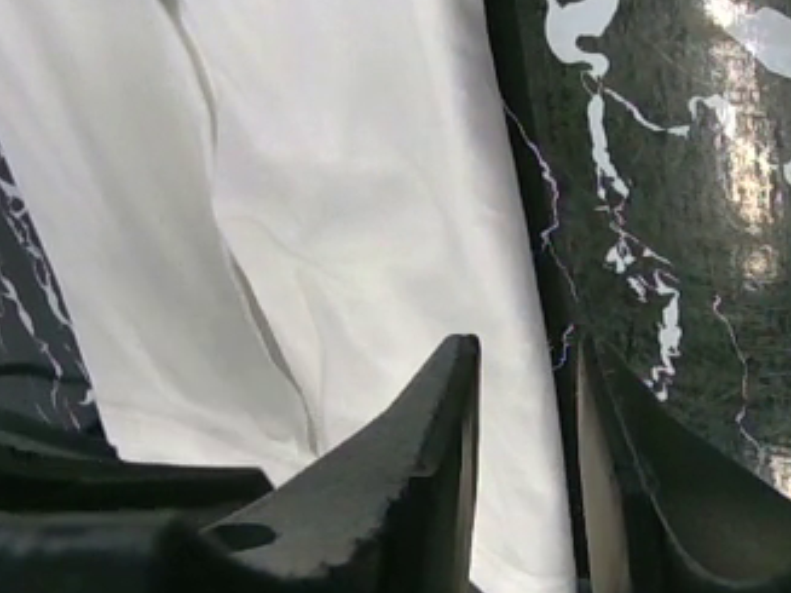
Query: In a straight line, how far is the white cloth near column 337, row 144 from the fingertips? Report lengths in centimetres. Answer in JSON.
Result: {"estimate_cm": 14}
